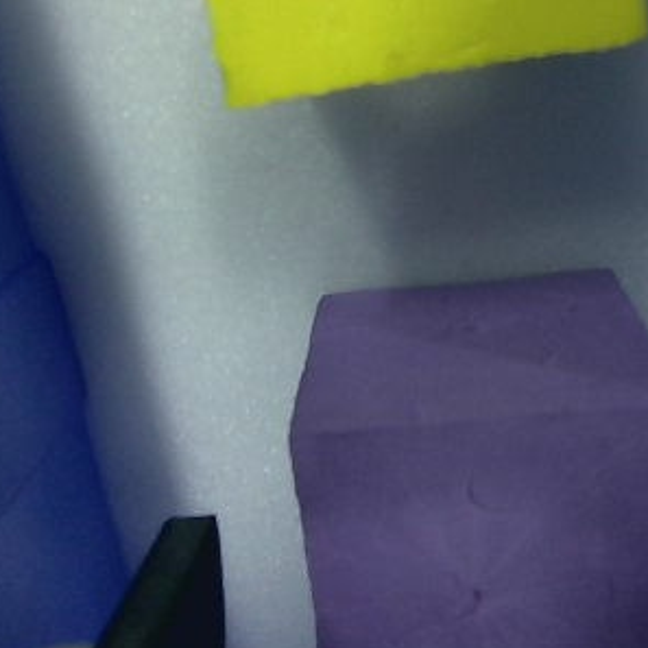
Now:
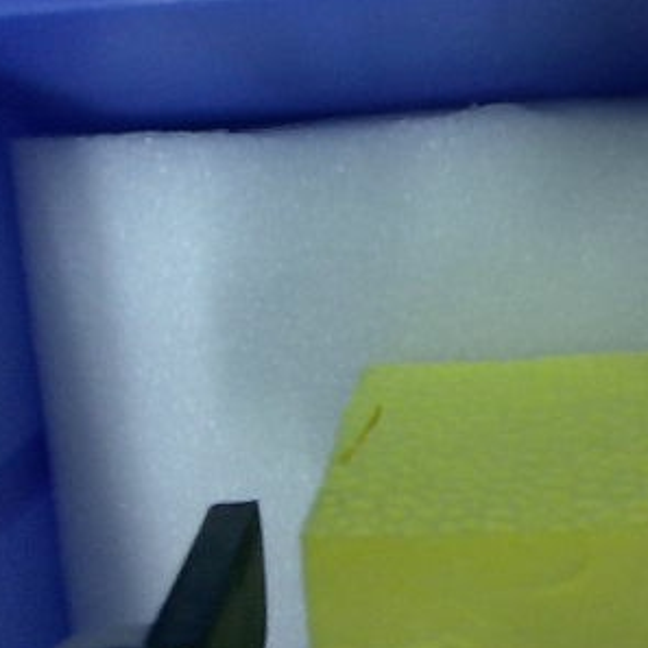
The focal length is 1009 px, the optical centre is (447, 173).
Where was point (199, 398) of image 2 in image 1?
out of view
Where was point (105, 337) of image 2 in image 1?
out of view
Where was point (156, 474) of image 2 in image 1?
out of view
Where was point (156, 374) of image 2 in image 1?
out of view
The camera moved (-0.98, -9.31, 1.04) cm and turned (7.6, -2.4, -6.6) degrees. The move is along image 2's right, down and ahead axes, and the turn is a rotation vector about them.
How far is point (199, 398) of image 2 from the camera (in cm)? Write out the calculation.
In image 1: out of view, so can't triangulate
Depth ≈ 18.3 cm
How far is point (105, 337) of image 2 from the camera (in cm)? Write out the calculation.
In image 1: out of view, so can't triangulate
Depth ≈ 18.2 cm
